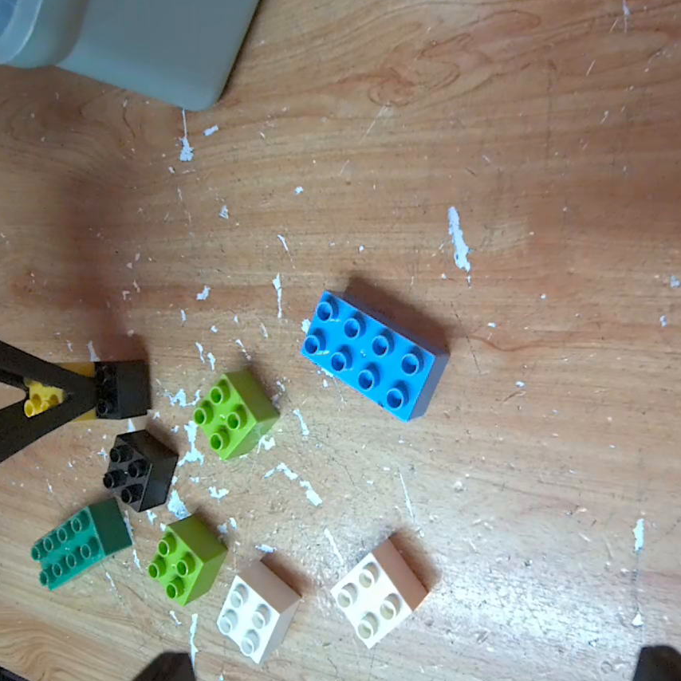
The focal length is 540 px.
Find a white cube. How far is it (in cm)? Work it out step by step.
Pixel: (379, 592)
Edges: (347, 619), (409, 568)
Size in pixels = √((409 − 347)² + (619 − 568)²) = 80 px
Real size ≈ 3.7 cm
Depth = focal length × real size ÷ size in pixels = 540 × 3.7 ÷ 80 = 25.0 cm
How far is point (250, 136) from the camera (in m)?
0.288
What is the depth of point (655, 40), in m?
0.207
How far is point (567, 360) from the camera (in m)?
0.227
